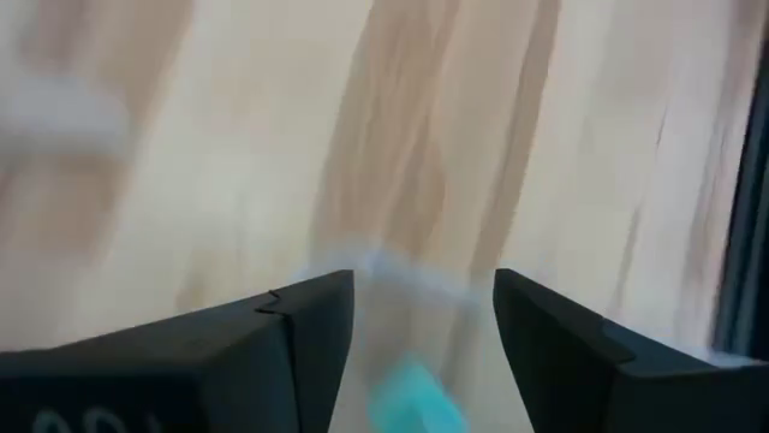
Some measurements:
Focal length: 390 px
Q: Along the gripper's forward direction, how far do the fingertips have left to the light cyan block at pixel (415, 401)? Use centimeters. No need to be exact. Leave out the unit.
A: 6
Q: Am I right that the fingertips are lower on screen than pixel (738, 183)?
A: yes
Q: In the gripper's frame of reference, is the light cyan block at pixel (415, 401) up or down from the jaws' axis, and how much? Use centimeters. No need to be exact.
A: 10 down
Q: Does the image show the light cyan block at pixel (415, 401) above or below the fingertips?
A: below
